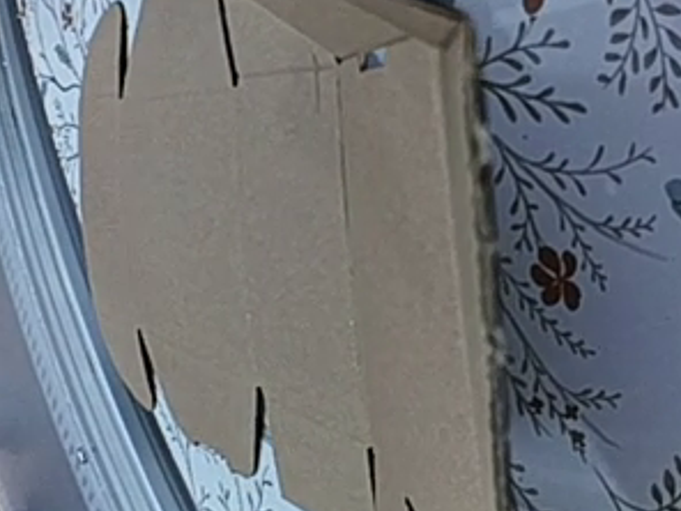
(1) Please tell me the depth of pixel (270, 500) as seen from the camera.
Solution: It's 289mm away.
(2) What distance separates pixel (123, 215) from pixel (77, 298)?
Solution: 106mm
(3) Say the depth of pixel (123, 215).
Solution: Depth: 349mm.
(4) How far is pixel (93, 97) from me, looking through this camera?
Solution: Around 363mm.
